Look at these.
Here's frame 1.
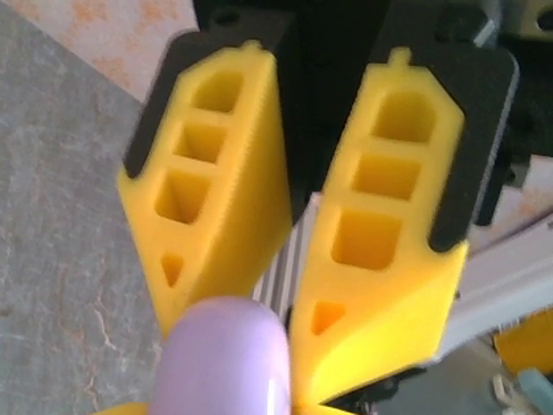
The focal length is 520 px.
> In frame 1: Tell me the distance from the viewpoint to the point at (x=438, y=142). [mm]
Its depth is about 94 millimeters.
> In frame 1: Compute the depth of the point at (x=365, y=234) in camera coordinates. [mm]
Its depth is about 96 millimeters.
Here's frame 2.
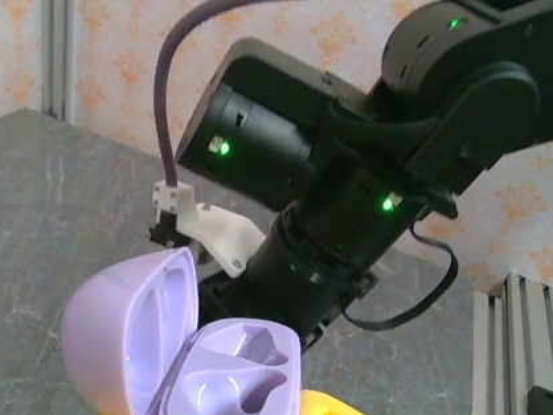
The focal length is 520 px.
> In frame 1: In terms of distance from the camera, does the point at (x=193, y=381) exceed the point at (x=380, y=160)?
No
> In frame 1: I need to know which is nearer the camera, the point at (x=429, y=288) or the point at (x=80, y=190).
That's the point at (x=429, y=288).
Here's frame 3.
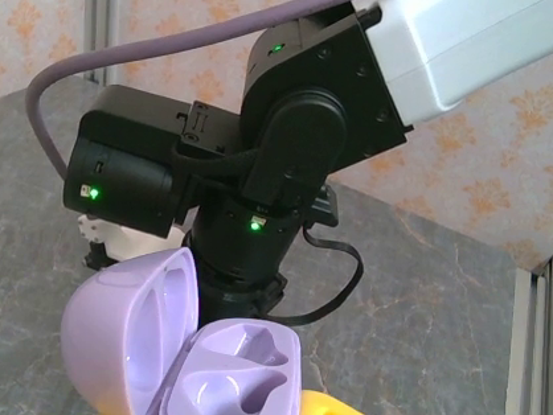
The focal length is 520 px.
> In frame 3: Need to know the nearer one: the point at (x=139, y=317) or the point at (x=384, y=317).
The point at (x=139, y=317) is closest.
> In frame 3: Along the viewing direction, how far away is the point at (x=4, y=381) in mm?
Close to 357 millimeters.
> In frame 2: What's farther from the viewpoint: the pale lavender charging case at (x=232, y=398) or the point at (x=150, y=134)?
I'd go with the point at (x=150, y=134).
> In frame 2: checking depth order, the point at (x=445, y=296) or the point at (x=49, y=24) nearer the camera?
The nearer one is the point at (x=445, y=296).
